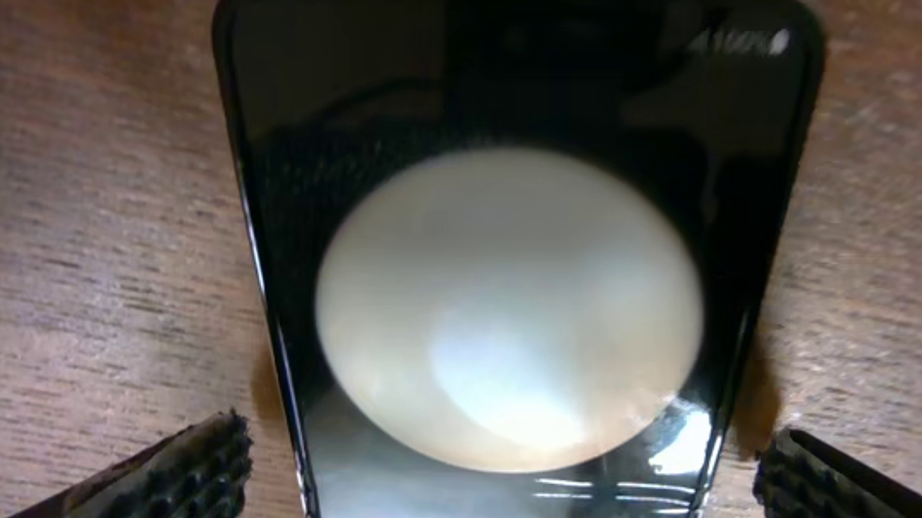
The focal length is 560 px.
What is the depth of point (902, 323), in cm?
8.8
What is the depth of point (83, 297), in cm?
9.0
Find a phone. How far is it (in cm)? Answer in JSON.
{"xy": [399, 66], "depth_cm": 6.5}
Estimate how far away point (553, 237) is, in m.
0.074
